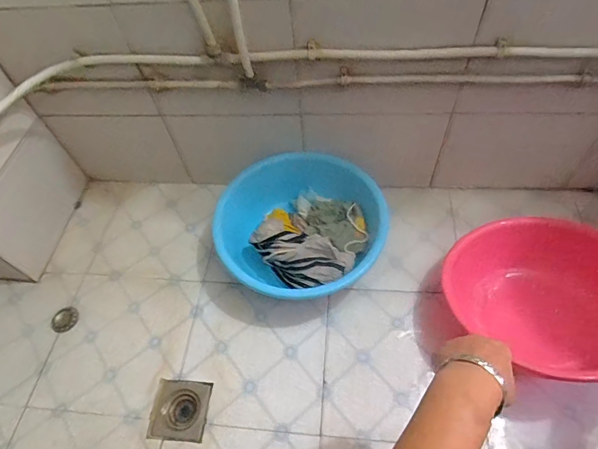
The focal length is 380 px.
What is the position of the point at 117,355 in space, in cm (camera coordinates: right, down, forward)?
(-38.4, 27.9, 81.2)

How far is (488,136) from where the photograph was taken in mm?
867

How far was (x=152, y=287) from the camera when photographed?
905mm

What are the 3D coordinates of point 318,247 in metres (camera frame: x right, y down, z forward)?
(0.042, 0.048, 0.793)

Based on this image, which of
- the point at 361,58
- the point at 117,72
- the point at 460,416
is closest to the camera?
the point at 460,416

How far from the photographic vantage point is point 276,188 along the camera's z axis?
37.09 inches

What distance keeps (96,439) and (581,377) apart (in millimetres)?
844

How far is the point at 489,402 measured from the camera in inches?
12.36

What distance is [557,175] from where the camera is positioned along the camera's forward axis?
91.1cm

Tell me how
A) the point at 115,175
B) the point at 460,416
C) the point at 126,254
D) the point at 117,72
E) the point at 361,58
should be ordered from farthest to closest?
the point at 115,175 > the point at 126,254 > the point at 117,72 > the point at 361,58 > the point at 460,416

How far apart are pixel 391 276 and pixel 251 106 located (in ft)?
1.622

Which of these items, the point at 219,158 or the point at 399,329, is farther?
the point at 219,158

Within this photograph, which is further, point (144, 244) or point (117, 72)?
point (144, 244)

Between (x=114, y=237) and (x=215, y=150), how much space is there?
34.5 cm

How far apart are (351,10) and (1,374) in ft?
3.297

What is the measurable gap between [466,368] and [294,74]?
2.023 feet

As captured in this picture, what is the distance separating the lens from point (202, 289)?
0.887 m

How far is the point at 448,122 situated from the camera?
84.7cm

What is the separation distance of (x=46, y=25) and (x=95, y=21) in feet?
0.309

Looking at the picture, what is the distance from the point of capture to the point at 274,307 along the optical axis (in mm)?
861

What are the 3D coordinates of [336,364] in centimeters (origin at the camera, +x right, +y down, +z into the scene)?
(7.7, 28.5, 77.6)

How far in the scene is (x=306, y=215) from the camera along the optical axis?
91.9 cm

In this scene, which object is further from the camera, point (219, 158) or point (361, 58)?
point (219, 158)
